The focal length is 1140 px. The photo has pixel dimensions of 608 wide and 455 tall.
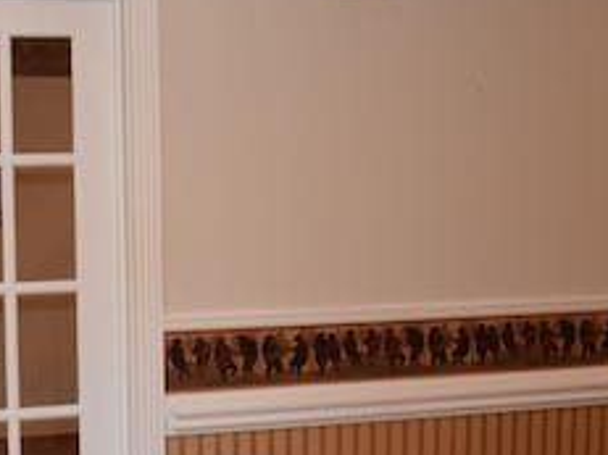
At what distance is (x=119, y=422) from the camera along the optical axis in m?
3.12

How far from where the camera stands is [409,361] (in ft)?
11.4

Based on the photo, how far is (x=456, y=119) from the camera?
352cm

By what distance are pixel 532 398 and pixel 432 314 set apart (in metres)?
0.42

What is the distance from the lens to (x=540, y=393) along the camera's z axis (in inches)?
143

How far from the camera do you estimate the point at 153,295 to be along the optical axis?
3.08m

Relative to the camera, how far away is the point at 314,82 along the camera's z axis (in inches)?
130

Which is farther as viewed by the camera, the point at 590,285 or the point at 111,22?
the point at 590,285

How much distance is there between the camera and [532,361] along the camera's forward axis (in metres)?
3.66

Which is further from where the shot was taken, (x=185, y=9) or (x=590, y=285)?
(x=590, y=285)

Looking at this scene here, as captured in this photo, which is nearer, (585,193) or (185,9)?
(185,9)

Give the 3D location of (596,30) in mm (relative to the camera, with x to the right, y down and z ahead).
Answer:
(867, -591, 3741)

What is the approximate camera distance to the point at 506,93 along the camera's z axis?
3589mm

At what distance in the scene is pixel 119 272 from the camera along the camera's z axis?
3077mm

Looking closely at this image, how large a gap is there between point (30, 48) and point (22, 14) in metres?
0.09

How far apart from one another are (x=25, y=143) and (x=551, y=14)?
1648mm

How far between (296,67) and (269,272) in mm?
577

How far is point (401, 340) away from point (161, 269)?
2.59 feet

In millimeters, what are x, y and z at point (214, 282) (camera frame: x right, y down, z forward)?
(-249, 153, 3185)

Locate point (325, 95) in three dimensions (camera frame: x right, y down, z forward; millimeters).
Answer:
(52, -368, 3326)

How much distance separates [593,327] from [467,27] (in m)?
1.02
